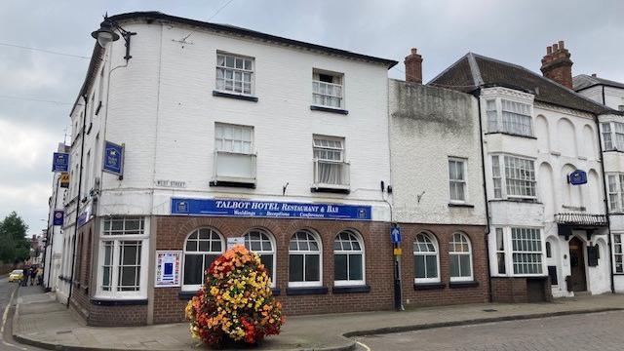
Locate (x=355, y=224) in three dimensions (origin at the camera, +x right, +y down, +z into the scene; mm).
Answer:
(1478, 1677, 17453)

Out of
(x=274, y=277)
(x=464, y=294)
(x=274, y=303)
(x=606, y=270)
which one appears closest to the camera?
(x=274, y=303)

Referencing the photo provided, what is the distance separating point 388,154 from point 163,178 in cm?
805

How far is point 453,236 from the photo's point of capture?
19641mm

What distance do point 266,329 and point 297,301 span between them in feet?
18.8

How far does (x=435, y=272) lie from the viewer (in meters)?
18.9

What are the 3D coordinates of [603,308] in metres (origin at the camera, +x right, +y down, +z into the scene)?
(9.99, 4.57, 17.59)

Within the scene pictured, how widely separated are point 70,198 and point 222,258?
54.1ft

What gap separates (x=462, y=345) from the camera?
1084cm

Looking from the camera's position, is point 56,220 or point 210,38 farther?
point 56,220

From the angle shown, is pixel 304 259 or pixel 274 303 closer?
pixel 274 303

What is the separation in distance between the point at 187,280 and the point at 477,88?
13.7m

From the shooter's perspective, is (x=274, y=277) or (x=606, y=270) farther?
(x=606, y=270)

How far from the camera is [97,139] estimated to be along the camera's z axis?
17797 millimetres

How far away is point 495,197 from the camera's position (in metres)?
20.3

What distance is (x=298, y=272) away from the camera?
16.5m

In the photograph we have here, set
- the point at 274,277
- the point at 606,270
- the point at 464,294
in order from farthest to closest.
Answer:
1. the point at 606,270
2. the point at 464,294
3. the point at 274,277

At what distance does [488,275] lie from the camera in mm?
19688

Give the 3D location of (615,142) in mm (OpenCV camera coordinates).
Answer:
(14339, -1542, 24188)

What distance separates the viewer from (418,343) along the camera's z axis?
11.4 m

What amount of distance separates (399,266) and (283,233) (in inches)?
176

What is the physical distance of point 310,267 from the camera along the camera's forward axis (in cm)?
1672

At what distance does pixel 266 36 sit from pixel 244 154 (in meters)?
4.06
